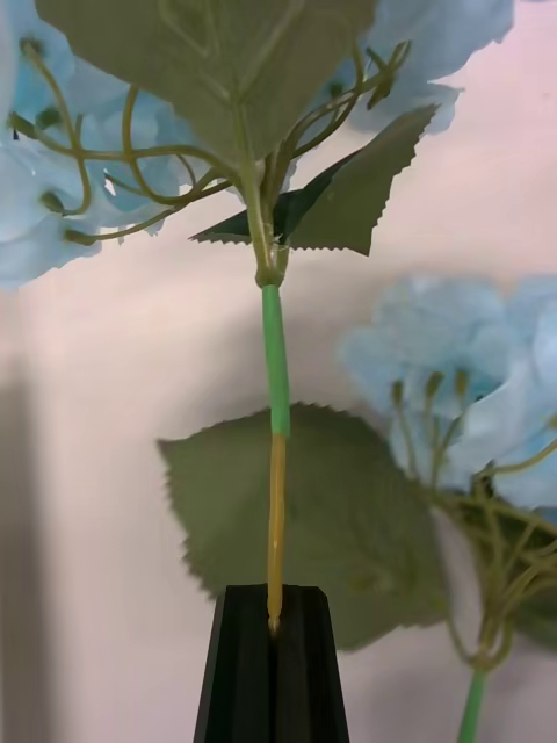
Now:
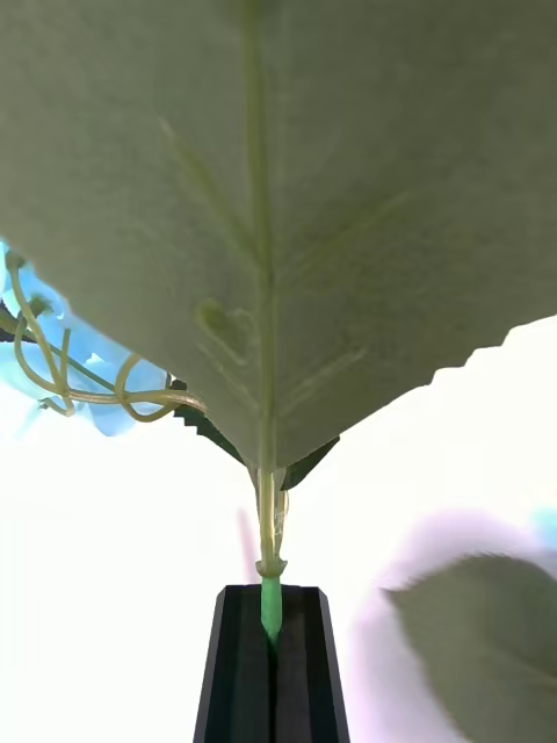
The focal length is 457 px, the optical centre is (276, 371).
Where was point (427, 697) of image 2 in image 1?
[204, 601]
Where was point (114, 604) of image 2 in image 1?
out of view
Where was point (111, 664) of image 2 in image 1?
out of view
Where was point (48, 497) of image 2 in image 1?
out of view
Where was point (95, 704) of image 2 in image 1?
out of view
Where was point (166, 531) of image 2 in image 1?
out of view
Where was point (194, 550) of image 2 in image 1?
out of view
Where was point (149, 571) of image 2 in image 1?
out of view
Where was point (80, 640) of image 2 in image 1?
out of view
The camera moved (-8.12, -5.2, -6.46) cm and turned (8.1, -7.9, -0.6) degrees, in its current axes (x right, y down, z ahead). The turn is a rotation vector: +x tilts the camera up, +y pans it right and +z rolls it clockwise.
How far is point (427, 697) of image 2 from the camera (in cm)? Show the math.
In image 1: (204, 601)
Lens distortion: small
Corrected for the turn = (204, 601) rotated by (-8.1, 7.9, 0.6) degrees = (261, 684)
Disparity in x = 261 - 427 = -166 px
Pixels from centre = 261 - 276 = -15 px
Depth = (focal length · move right - pixels from centre · move ahead) / disparity = (457 · (-8.12) - (-15) · (-6.46)) / (-166) = (-3710.84 - 96.9) / (-166) = -3807.74 / (-166) = 22.9 cm
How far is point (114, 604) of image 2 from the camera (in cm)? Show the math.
In image 1: out of view, so can't triangulate
Estimated depth ≈ 28.7 cm
